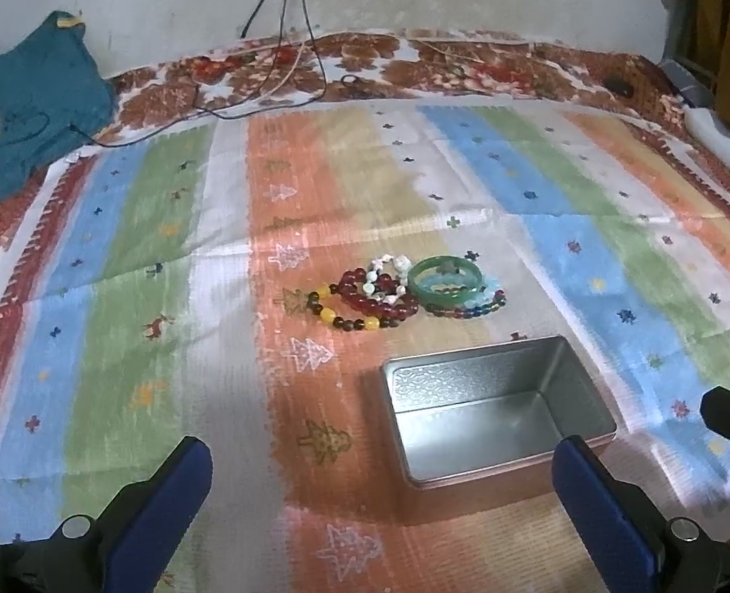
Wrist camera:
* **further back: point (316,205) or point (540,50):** point (540,50)
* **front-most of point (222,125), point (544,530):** point (544,530)
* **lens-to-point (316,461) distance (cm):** 27
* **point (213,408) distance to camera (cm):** 30
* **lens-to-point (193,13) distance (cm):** 82
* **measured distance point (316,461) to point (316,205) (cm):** 32
